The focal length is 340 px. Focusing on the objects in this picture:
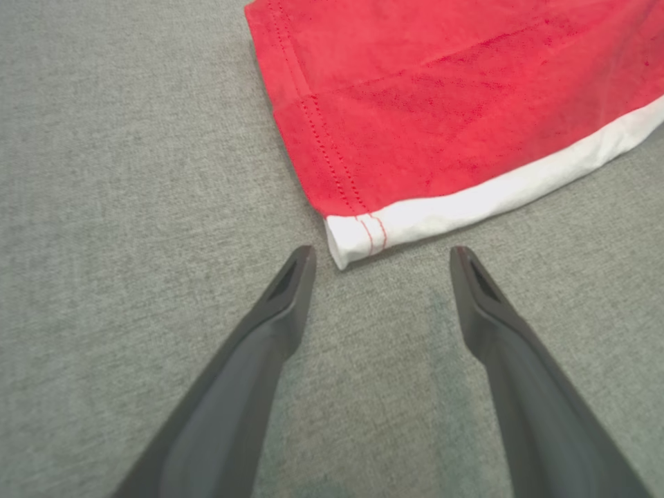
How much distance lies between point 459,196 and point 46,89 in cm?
18.1

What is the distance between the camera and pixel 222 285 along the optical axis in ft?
0.367

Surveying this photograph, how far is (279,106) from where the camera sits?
0.134m

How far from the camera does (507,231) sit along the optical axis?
0.426ft

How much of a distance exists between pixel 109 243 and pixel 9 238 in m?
0.032

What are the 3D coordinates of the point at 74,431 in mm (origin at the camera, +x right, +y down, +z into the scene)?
(-67, 48, 92)

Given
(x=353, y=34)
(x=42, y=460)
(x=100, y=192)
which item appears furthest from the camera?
(x=353, y=34)

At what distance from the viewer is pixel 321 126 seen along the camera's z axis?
0.127 m

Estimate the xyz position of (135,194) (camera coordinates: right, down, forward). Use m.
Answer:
(-0.069, -0.019, 0.125)

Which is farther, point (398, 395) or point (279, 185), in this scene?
point (279, 185)

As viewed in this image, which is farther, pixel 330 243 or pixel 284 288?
pixel 330 243

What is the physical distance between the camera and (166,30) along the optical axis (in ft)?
0.589

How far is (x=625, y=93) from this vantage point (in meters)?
0.142

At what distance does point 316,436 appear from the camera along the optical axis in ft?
0.317

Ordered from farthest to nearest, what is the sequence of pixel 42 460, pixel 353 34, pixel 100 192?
1. pixel 353 34
2. pixel 100 192
3. pixel 42 460

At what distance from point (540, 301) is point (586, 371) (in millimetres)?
29

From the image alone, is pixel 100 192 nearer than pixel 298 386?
No

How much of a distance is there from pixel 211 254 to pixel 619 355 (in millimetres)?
152

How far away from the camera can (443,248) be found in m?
0.124

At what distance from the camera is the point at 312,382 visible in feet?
0.334

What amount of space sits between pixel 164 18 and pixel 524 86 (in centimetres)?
19.1

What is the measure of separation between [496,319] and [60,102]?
0.608 feet

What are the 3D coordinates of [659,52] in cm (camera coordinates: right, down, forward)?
(16.3, -9.8, 14.3)
